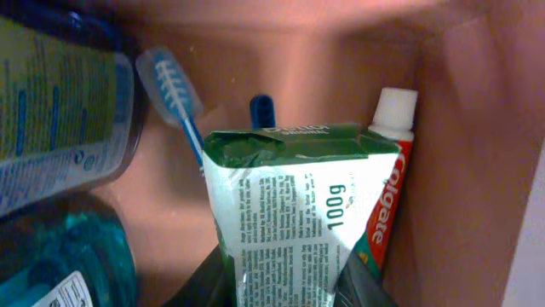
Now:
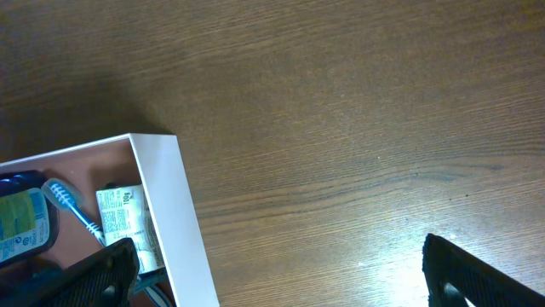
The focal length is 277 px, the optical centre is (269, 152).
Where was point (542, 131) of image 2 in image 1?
out of view
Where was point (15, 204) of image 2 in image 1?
[91, 74]
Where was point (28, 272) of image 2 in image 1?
[63, 210]
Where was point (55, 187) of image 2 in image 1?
[165, 67]
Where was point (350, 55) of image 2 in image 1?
out of view
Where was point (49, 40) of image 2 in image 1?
out of view
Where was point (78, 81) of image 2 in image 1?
out of view
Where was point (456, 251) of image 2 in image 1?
on the gripper
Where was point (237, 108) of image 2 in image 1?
out of view
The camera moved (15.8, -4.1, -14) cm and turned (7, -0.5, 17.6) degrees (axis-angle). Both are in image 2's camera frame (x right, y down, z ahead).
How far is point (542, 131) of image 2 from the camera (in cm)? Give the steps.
In image 1: out of view, so can't triangulate
Estimated depth ≈ 28.2 cm
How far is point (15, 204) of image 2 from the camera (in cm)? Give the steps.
In image 1: (91, 74)
Lens distortion: small
Corrected for the turn = (91, 74) rotated by (-7, 0.5, -17.6) degrees = (87, 165)
Disparity in x = 87 - 15 = 72 px
Pixels from centre = 87 - 269 = -182 px
Depth = (focal length · move right - pixels from centre · move ahead) / disparity = (277 · 15.8 - (-182) · (-14)) / 72 = (4376.6 - 2548) / 72 = 1828.6 / 72 = 25.4 cm
